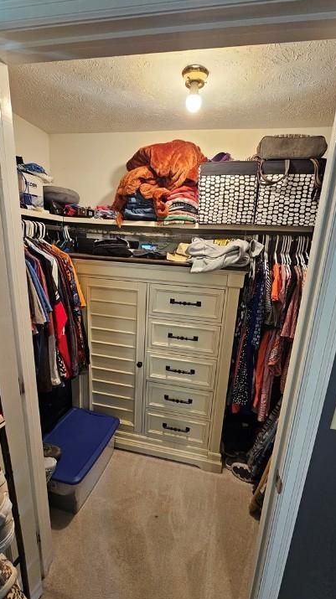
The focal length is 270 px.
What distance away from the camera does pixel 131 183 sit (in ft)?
6.39

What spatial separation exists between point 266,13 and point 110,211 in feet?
5.43

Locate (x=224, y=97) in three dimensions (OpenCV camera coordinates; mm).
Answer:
(336, -1206, 1687)

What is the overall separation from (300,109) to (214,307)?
1376 mm

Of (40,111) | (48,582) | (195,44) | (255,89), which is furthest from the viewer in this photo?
(40,111)

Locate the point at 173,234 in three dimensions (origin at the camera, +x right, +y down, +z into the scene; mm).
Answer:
(48, -522, 2254)

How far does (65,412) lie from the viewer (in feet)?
7.08

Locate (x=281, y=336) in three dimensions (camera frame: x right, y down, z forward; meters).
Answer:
(0.73, 0.24, 1.77)

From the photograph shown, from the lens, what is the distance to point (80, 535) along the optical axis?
155 cm

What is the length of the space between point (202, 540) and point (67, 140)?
10.1 ft

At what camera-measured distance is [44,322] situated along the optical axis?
1574mm

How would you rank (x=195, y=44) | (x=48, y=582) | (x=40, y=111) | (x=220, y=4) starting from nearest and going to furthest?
(x=220, y=4) → (x=195, y=44) → (x=48, y=582) → (x=40, y=111)

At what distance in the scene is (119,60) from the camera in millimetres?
1388

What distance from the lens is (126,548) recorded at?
4.90 feet

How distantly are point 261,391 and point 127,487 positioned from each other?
3.77 feet

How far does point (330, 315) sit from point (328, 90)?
155cm

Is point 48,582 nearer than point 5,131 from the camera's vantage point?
No

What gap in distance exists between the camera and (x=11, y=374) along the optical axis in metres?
1.05

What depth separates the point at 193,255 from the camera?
71.3 inches

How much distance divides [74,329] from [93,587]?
4.50 ft

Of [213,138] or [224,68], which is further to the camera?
[213,138]

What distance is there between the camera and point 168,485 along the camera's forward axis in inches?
75.1
